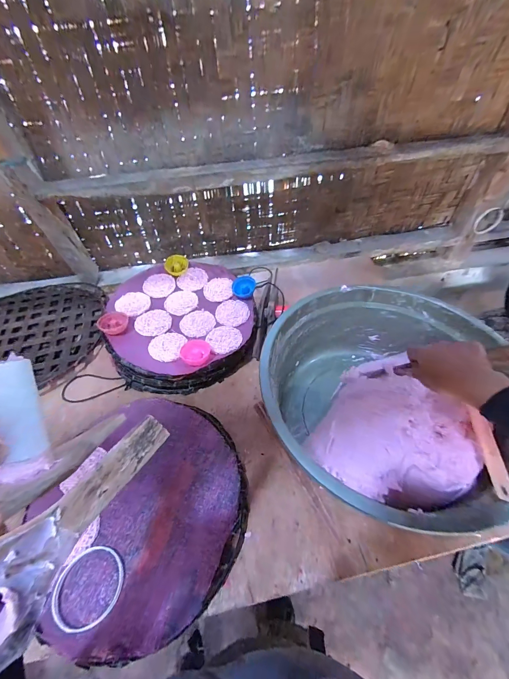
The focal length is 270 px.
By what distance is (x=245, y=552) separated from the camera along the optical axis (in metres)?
0.42

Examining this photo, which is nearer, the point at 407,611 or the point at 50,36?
the point at 50,36

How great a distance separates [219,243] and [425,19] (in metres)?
0.70

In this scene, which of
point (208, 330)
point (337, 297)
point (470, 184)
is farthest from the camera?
point (470, 184)

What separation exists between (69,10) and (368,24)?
62.0 centimetres

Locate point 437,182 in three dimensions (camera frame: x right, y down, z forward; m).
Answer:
(0.591, -0.507, 0.876)

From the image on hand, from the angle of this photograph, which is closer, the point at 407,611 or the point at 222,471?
the point at 222,471

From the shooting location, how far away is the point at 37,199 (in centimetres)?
66.1

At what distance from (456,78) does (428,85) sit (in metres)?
0.07

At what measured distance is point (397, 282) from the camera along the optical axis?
1051mm

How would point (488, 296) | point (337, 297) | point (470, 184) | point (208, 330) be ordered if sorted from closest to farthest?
point (337, 297)
point (208, 330)
point (470, 184)
point (488, 296)

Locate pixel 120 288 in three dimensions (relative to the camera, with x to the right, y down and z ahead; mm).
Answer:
(-335, -126, 676)

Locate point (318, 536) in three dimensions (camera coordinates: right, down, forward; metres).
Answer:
(0.100, 0.310, 0.426)

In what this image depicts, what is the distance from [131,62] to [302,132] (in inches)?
16.65

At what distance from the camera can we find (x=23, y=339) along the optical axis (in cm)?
67.2

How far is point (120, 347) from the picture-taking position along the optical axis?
22.55 inches

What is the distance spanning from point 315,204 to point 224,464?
2.596 feet

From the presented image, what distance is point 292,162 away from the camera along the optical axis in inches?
28.18

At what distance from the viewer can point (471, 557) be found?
1.01 m

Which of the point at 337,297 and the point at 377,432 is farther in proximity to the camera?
the point at 337,297

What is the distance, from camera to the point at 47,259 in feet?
2.79

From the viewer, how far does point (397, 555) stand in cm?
41.1

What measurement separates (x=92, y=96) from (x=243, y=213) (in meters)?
0.44
